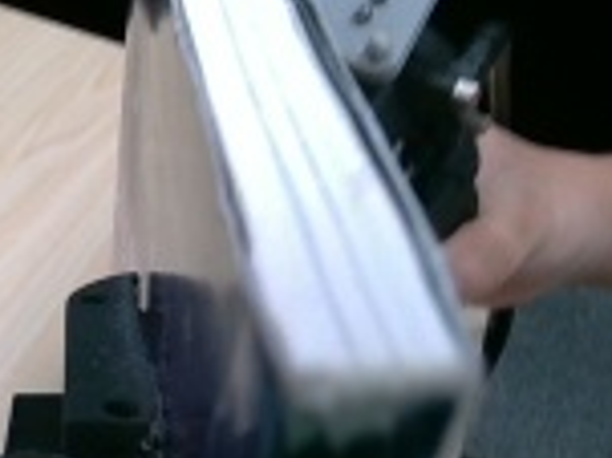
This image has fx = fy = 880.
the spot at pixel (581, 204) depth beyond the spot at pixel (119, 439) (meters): 0.31
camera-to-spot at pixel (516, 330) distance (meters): 1.49
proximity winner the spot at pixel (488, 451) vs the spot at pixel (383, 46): spot at pixel (383, 46)
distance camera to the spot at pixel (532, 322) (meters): 1.51
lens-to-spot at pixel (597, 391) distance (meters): 1.42
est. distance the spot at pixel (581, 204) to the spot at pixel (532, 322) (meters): 1.16
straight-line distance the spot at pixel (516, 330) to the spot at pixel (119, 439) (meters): 1.45
